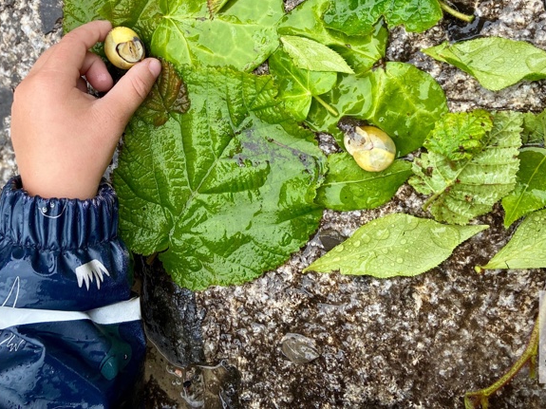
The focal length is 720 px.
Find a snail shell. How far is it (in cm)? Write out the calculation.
Position in the image: (370, 147)
Endpoints: (346, 132), (392, 162)
Size in pixels = √((392 - 346)² + (162 - 132)²) = 55 px
True size ≈ 2.5 cm
Depth = focal length · true size / size in pixels = 720 · 2.5 / 55 = 32.7 cm
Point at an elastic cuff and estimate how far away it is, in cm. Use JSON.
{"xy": [57, 218], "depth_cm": 32.8}
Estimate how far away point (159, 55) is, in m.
0.343
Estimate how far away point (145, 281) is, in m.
0.383
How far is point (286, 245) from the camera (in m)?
0.349
